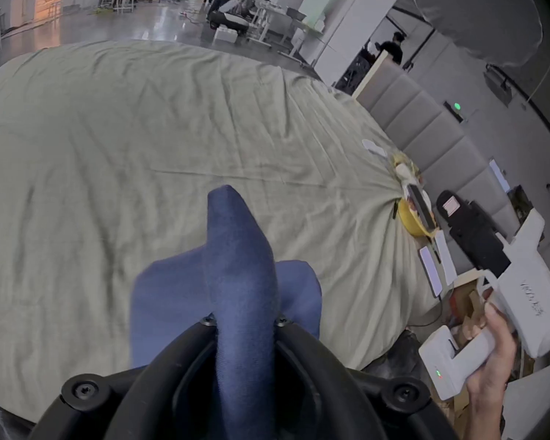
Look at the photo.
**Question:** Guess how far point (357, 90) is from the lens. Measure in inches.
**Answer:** 42.8 inches

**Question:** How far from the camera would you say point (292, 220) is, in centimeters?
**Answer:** 37.3 centimeters

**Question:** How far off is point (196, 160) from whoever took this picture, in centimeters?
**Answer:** 33.7 centimeters

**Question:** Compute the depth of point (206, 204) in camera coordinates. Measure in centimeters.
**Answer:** 30.5 centimeters

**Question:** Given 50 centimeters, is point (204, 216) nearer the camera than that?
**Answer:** Yep

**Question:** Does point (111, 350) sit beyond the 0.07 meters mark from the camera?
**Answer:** Yep

